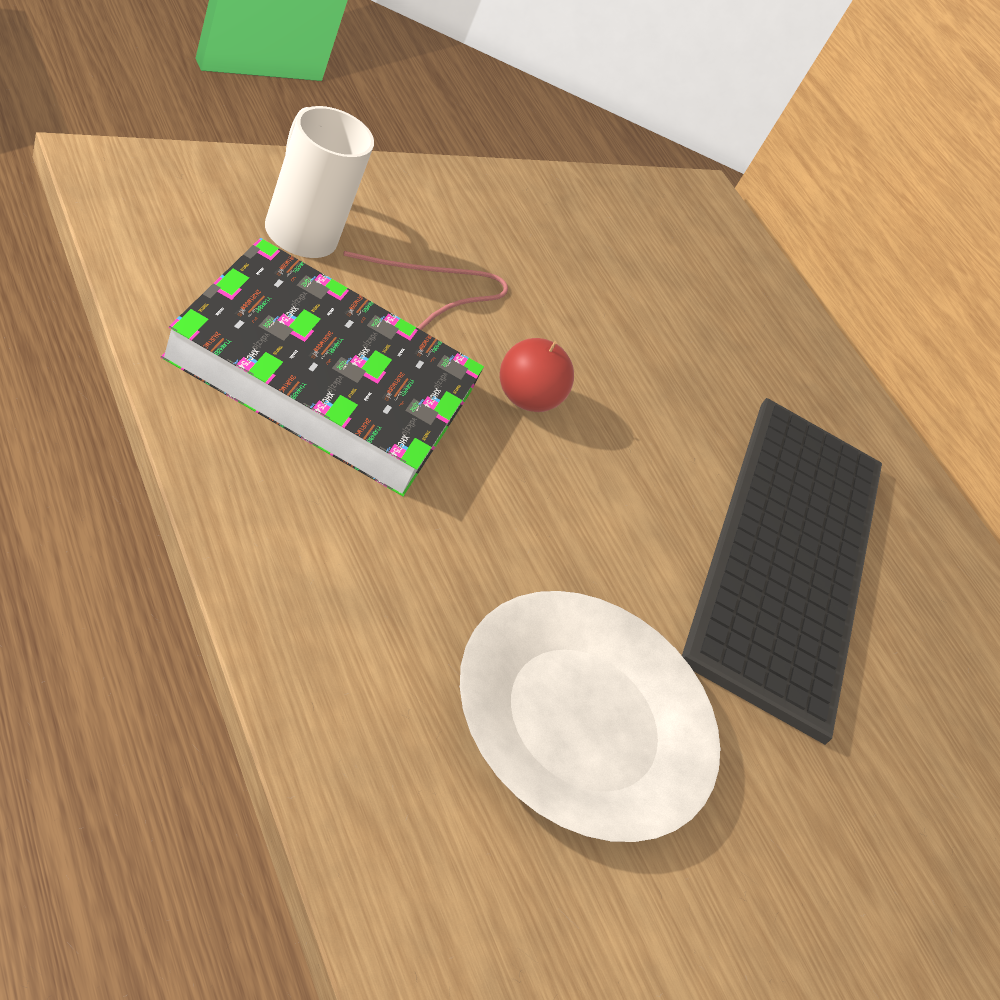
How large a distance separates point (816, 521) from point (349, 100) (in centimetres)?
215.3

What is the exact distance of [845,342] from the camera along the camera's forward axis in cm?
137.6

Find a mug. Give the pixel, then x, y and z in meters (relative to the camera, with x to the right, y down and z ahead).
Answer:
[318, 181], at (-0.152, -0.267, 1.067)

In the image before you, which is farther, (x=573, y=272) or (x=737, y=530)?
(x=573, y=272)

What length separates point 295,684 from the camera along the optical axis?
84.3 centimetres

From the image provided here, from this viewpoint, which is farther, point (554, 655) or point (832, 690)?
point (832, 690)

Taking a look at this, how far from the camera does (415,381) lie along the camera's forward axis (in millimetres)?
1025

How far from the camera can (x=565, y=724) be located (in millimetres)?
900

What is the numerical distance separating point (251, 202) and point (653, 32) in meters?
2.36

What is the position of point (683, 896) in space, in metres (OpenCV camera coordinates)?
(0.123, 0.265, 0.851)

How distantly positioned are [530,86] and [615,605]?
2.62m

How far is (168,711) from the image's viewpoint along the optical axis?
1794 millimetres

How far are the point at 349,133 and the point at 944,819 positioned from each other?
747 mm

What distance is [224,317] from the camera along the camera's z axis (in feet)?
3.25

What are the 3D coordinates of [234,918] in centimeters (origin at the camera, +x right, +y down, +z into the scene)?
(-34.3, 54.0, 164.2)

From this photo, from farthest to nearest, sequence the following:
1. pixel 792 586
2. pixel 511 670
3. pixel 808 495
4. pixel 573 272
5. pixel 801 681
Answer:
pixel 573 272 > pixel 808 495 > pixel 792 586 > pixel 801 681 > pixel 511 670

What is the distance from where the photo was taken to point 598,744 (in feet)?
2.95

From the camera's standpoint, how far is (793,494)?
1145mm
